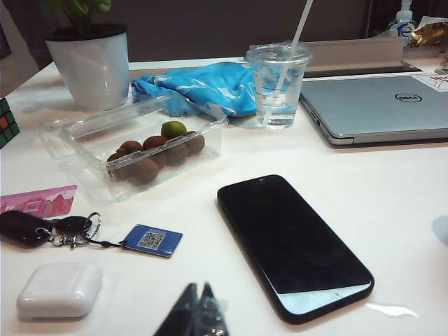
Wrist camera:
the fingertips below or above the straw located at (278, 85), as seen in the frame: below
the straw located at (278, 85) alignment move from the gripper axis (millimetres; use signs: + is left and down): (-74, 34)
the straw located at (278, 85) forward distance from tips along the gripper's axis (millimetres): 384
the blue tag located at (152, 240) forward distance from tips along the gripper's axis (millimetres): 161
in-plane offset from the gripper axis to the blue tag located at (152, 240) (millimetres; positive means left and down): (65, 122)
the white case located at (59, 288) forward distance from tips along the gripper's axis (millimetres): 98
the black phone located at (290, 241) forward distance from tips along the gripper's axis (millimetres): 152
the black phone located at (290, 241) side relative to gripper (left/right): right
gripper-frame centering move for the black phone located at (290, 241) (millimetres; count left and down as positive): (-61, 115)
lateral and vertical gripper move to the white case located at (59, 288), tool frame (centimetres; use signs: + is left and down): (11.8, 11.3)
